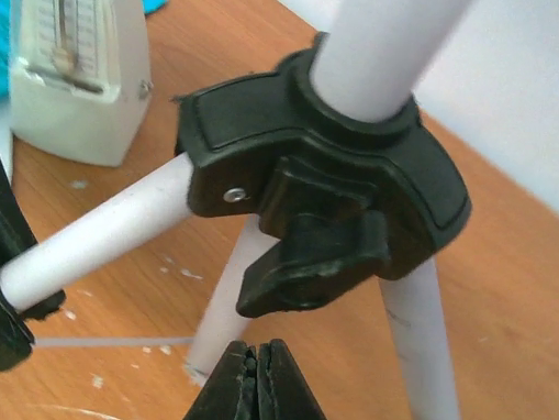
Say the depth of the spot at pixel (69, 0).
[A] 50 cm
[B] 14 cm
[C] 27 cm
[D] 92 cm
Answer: C
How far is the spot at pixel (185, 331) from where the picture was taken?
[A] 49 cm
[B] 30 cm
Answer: B
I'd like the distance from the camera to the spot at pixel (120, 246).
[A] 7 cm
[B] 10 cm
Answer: B
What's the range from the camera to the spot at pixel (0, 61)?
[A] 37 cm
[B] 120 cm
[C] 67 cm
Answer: A
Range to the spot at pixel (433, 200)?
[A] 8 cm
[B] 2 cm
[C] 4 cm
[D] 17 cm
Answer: A
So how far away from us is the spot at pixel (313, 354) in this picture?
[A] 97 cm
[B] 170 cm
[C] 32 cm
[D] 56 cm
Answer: C
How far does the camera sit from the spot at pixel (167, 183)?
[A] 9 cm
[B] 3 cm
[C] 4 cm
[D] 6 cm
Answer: A
